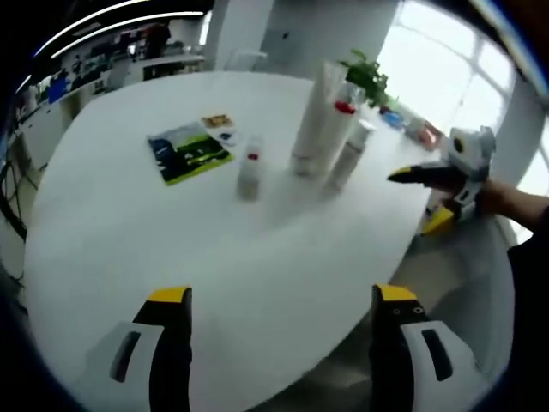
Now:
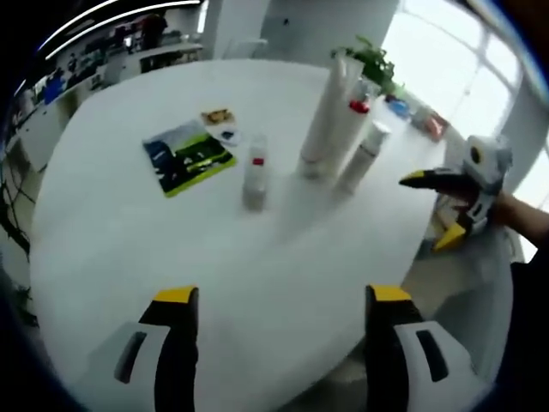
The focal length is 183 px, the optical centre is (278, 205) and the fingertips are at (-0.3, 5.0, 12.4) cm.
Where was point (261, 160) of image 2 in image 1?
[256, 155]
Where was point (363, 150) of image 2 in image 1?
[349, 147]
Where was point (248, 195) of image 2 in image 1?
[243, 184]
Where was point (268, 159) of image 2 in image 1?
[262, 155]
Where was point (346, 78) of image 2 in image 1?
[331, 80]
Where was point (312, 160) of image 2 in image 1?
[303, 156]
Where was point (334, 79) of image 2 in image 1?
[320, 81]
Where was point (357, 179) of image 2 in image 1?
[345, 176]
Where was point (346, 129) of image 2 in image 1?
[334, 129]
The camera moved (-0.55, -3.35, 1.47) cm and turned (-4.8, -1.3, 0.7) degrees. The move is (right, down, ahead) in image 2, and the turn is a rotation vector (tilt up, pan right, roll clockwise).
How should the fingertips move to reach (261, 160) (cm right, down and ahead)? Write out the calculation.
In image 1: (256, 155)
Lens distortion: small
With the camera's turn undone = (256, 155) rotated by (4.8, 1.3, -0.7) degrees = (259, 139)
Parallax in y = 139 − 160 = -21 px
Pixels from centre = 139 − 205 = -66 px
Depth = (focal length × move down − pixels from centre × move ahead) ÷ parallax = (183 × (-3.35) − (-66) × 1.47) ÷ (-21) = (-613.05 − (-97.02)) ÷ (-21) = -516.03 ÷ (-21) = 24.6 cm
Right of the camera ≈ -2.3 cm
Down from the camera ≈ -6.2 cm
Offset = (right, down, depth) − fingertips = (-2.3, -6.2, 24.6) − (-0.3, 5.0, 12.4) = (-2.0, -11.2, 12.2) cm
Between the fingers? no
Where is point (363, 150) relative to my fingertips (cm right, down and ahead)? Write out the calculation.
In image 1: (349, 147)
Lens distortion: significant, but it mostly cancels in the depth
With the camera's turn undone = (349, 147) rotated by (4.8, 1.3, -0.7) degrees = (355, 128)
Parallax in y = 128 − 150 = -22 px
Pixels from centre = 128 − 205 = -77 px
Depth = (focal length × move down − pixels from centre × move ahead) ÷ parallax = (183 × (-3.35) − (-77) × 1.47) ÷ (-22) = (-613.05 − (-113.19)) ÷ (-22) = -499.86 ÷ (-22) = 22.7 cm
Right of the camera ≈ 11.8 cm
Down from the camera ≈ -7.6 cm
Offset = (right, down, depth) − fingertips = (11.8, -7.6, 22.7) − (-0.3, 5.0, 12.4) = (12.1, -12.6, 10.3) cm
Between the fingers? no
